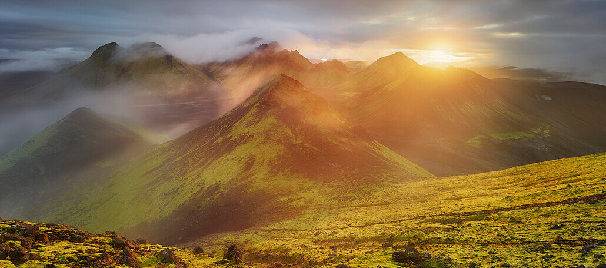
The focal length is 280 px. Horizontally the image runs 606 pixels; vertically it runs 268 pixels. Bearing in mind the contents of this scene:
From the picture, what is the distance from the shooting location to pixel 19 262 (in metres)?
20.4

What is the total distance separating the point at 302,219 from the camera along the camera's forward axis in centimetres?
7448

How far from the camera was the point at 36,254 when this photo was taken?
22.2 metres

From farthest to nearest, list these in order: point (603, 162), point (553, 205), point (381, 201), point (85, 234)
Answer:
point (381, 201)
point (603, 162)
point (553, 205)
point (85, 234)

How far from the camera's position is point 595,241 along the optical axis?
1101 inches

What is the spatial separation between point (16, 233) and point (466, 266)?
45.1m

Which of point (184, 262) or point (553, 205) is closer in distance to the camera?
point (184, 262)

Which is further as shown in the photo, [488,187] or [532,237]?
[488,187]

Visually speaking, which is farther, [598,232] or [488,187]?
[488,187]

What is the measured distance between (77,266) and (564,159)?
92.3 metres

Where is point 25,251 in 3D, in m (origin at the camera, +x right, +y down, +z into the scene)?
(-21.02, 8.91, 21.31)

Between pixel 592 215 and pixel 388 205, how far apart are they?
40553 millimetres

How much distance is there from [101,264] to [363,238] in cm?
3914

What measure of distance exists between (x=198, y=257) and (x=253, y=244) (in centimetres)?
2828

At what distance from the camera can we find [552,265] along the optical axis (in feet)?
86.7

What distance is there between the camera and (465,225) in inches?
1671

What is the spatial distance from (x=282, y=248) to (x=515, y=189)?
156ft

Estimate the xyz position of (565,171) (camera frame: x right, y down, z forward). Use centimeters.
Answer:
(5354, 764, 5479)

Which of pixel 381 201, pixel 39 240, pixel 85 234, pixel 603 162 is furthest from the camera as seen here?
pixel 381 201

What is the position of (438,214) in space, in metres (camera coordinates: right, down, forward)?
(25.29, 15.05, 50.40)

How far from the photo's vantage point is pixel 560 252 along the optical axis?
28.3 m

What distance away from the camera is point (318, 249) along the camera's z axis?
4845 cm

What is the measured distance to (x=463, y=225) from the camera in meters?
42.7
